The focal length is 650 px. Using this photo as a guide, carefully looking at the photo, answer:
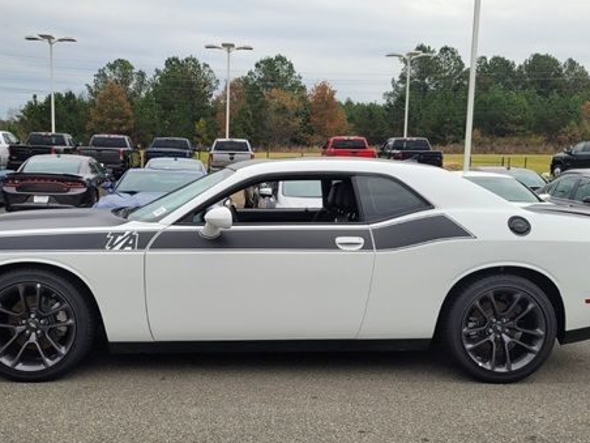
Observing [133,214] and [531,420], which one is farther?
[133,214]

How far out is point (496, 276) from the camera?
14.9 ft

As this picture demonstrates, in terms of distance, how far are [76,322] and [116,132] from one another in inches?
2596

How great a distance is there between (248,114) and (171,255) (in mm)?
67422

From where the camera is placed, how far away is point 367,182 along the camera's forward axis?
15.3ft

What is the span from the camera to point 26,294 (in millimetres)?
4240

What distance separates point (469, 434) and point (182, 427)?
1.62 metres

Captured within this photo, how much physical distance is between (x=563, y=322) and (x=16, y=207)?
9.66m

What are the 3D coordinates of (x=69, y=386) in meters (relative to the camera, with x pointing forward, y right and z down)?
(4.20, -1.48, 1.08)

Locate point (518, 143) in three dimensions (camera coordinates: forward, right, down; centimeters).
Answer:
(7946, 2653, -926)

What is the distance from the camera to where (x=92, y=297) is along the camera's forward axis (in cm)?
431

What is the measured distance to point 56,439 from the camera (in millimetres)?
3433

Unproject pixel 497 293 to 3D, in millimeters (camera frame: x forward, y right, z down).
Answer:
(4526, 1384, 492)

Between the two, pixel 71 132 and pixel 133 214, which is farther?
pixel 71 132

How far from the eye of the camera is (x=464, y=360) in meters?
4.49

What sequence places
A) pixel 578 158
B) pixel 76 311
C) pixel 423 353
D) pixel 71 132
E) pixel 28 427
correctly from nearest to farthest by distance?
pixel 28 427
pixel 76 311
pixel 423 353
pixel 578 158
pixel 71 132

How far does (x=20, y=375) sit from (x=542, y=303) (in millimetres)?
3536

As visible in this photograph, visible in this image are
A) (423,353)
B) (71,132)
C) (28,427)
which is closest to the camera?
(28,427)

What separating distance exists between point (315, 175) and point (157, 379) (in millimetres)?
1788

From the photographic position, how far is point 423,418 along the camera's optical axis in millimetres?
3895

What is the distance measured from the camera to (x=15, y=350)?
4268 millimetres

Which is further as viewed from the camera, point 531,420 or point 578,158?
point 578,158

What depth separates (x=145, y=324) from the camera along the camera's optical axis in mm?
4257
